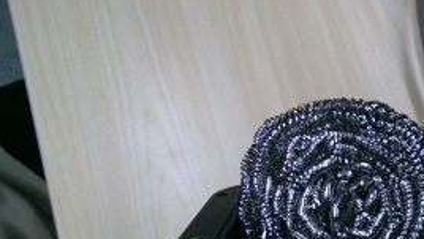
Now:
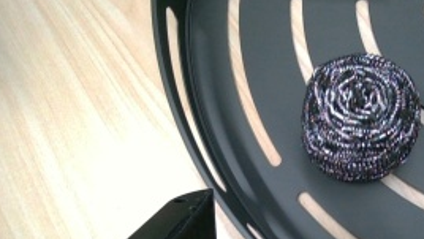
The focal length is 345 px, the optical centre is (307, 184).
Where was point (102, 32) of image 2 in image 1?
out of view
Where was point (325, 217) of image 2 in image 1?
out of view
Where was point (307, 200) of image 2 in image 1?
out of view
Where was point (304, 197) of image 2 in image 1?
out of view
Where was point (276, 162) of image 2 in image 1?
out of view
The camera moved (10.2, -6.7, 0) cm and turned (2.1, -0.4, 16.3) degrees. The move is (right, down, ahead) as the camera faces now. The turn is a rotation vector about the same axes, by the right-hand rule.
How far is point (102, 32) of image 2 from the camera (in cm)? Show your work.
In image 1: out of view, so can't triangulate
Estimated depth ≈ 22.4 cm
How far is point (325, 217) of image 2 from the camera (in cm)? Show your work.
In image 1: out of view, so can't triangulate
Estimated depth ≈ 18.8 cm
